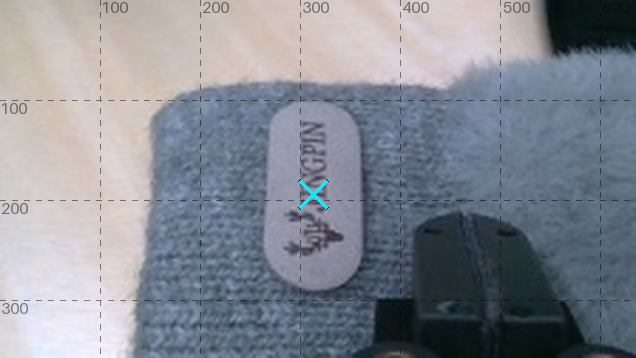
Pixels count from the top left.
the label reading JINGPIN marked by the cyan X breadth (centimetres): 2.1
